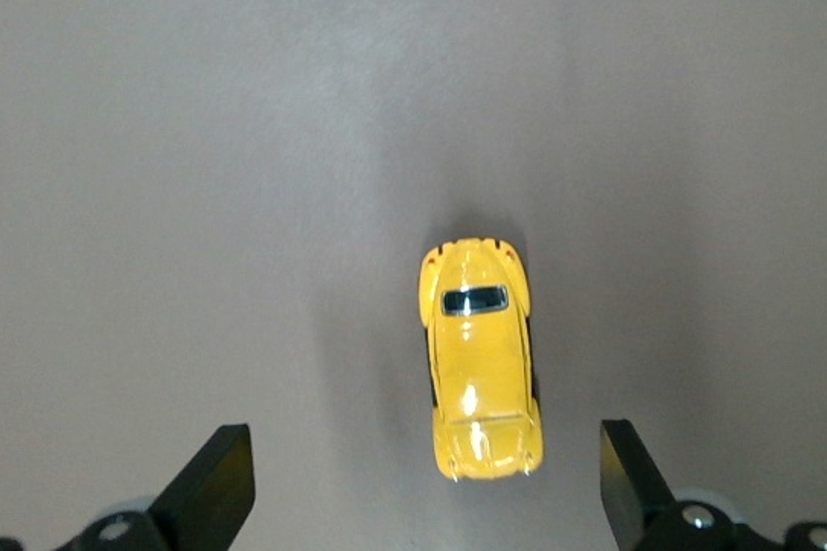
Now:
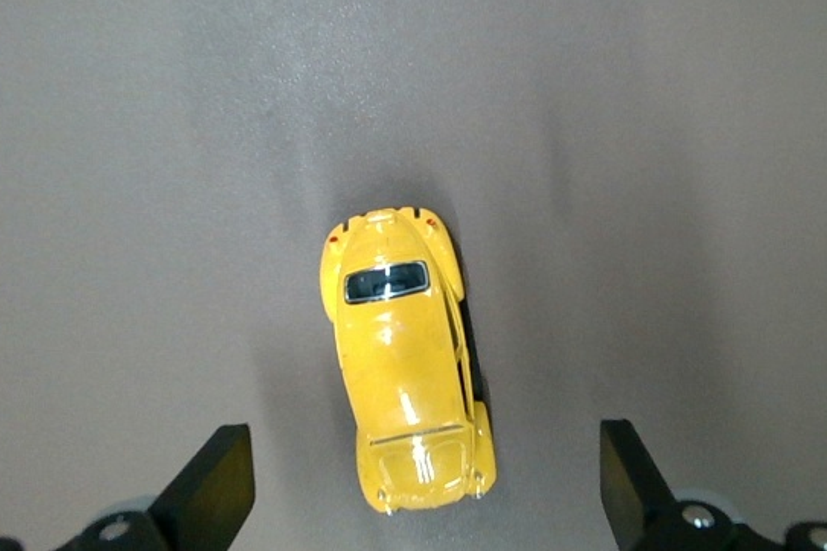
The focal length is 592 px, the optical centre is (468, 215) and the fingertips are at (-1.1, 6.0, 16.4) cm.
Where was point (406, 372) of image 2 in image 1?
[482, 371]
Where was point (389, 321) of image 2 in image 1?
[472, 331]
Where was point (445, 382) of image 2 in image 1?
[513, 382]
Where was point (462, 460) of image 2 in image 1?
[518, 443]
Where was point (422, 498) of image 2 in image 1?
[482, 470]
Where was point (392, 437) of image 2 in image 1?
[465, 420]
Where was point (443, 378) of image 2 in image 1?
[512, 378]
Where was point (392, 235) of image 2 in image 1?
[478, 262]
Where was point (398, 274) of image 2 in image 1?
[482, 295]
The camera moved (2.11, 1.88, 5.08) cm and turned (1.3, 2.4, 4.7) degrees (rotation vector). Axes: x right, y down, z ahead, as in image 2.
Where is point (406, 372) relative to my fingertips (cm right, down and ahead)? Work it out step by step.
Same point in image 1: (482, 371)
Lens distortion: small
Corrected for the turn = (482, 371) rotated by (-1.3, -2.4, -4.7) degrees = (471, 385)
Shift in x = 471 - 406 = 65 px
Pixels from centre = 471 - 468 = 3 px
Depth = (focal length * move right - pixels from centre * move ahead) / shift = (592 * 2.11 - 3 * 5.08) / 65 = (1249.12 - 15.24) / 65 = 1233.88 / 65 = 19.0 cm
Right of the camera = (x - centre x) * depth / focal length = (406 - 468) * 19.0 / 592 = -2.0 cm
Down from the camera = (y - centre y) * depth / focal length = (372 - 215) * 19.0 / 592 = 5.0 cm
Offset = (right, down, depth) - fingertips = (-2.0, 5.0, 19.0) - (-1.1, 6.0, 16.4) = (-0.9, -1.0, 2.6) cm
Would closing now pinch that exact spot? no
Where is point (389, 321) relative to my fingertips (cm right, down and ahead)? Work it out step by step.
Same point in image 1: (472, 331)
Lens distortion: small
Corrected for the turn = (472, 331) rotated by (-1.3, -2.4, -4.7) degrees = (457, 345)
Shift in x = 457 - 389 = 68 px
Pixels from centre = 457 - 468 = -11 px
Depth = (focal length * move right - pixels from centre * move ahead) / shift = (592 * 2.11 - (-11) * 5.08) / 68 = (1249.12 - (-55.88)) / 68 = 1305 / 68 = 19.2 cm
Right of the camera = (x - centre x) * depth / focal length = (389 - 468) * 19.2 / 592 = -2.6 cm
Down from the camera = (y - centre y) * depth / focal length = (321 - 215) * 19.2 / 592 = 3.4 cm
Offset = (right, down, depth) - fingertips = (-2.6, 3.4, 19.2) - (-1.1, 6.0, 16.4) = (-1.5, -2.6, 2.8) cm
Would closing now pinch that exact spot? no
